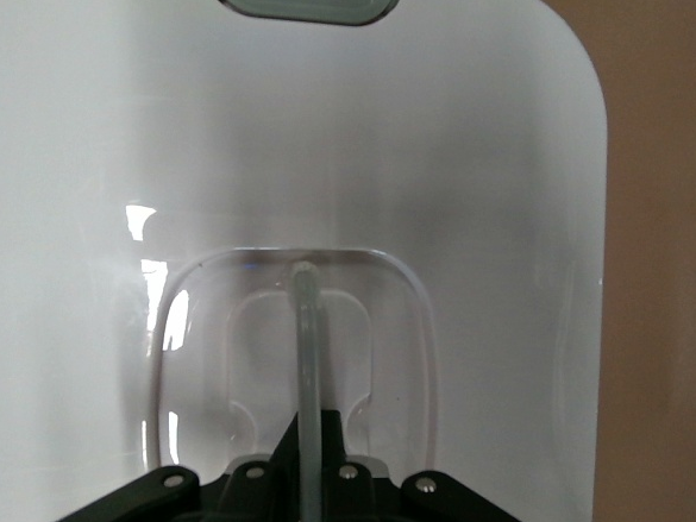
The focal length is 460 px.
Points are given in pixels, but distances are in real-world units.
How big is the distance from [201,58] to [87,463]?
0.17 m

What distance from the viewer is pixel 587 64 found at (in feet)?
0.78

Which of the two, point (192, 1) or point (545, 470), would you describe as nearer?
point (192, 1)

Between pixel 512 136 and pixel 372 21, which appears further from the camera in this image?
pixel 512 136

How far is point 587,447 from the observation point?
0.819 ft

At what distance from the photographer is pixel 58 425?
0.18 metres

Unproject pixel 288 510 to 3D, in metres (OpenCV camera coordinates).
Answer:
(-0.016, 0.066, 0.121)

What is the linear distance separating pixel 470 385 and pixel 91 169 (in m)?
0.20

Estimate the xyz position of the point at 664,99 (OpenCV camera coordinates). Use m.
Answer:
(0.256, -0.131, 0.372)

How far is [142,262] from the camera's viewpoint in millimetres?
190

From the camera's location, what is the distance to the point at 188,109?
19.2cm

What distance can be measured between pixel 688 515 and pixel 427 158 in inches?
15.84

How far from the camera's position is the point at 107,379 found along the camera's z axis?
0.19 metres

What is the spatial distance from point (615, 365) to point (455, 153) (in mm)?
260

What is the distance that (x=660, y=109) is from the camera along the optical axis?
37.2 cm

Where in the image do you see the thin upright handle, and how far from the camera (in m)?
(303, 331), 0.188 m

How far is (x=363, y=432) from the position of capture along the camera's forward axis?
208 mm

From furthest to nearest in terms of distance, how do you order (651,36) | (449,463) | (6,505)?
(651,36) > (449,463) > (6,505)
